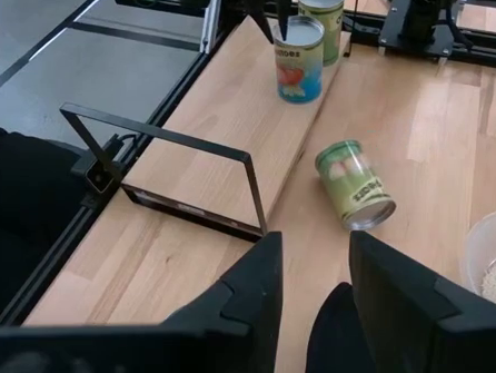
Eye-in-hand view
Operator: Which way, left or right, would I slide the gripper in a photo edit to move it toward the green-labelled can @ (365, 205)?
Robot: Right.
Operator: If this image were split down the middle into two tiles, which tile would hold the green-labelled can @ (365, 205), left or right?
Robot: Right.
